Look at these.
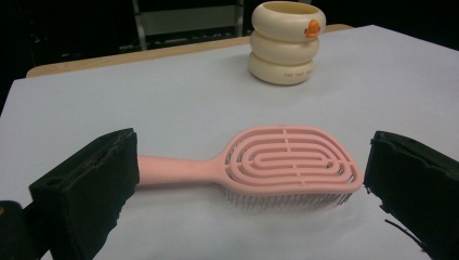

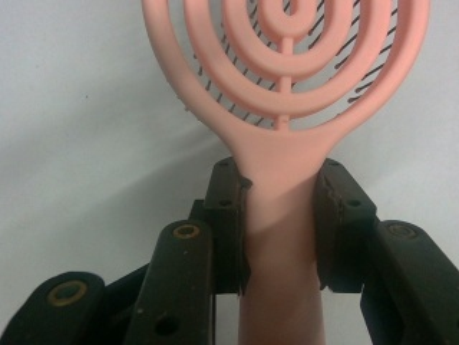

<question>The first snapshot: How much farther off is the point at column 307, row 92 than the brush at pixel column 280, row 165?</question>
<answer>~15.6 cm</answer>
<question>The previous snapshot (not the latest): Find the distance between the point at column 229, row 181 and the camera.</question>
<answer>~18.2 cm</answer>
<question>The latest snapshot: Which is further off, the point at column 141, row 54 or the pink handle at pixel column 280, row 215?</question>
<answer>the point at column 141, row 54</answer>
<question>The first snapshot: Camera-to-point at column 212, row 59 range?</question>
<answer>~42.0 cm</answer>
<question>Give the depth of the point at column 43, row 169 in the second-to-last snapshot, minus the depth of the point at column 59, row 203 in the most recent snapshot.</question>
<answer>7.3 cm</answer>
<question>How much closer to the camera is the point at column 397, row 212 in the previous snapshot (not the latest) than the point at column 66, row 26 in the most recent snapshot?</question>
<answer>7.5 cm</answer>
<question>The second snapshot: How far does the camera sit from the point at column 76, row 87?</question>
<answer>~14.9 cm</answer>
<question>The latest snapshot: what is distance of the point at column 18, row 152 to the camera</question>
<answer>~14.7 cm</answer>
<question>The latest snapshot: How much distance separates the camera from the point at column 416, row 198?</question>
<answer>~13.8 cm</answer>
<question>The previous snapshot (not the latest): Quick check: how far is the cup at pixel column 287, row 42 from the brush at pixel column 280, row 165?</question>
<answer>~19.5 cm</answer>
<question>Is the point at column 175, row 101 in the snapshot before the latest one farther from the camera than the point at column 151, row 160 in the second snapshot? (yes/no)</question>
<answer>yes</answer>
